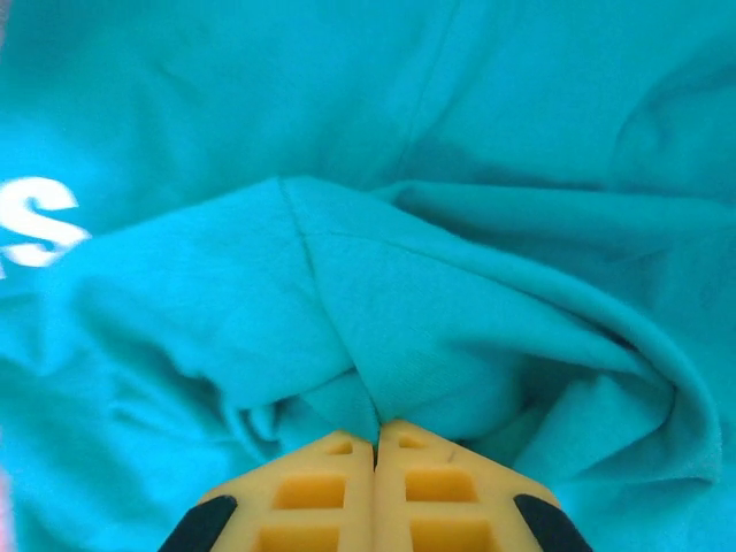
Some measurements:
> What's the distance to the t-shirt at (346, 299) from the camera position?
0.102 meters.
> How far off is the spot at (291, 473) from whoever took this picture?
0.071 meters.
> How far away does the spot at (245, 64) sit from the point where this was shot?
0.156 meters.
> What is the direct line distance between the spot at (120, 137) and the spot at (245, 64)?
0.051 meters.
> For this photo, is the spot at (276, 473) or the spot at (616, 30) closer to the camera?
The spot at (276, 473).
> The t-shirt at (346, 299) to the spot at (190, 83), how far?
0.110 meters.
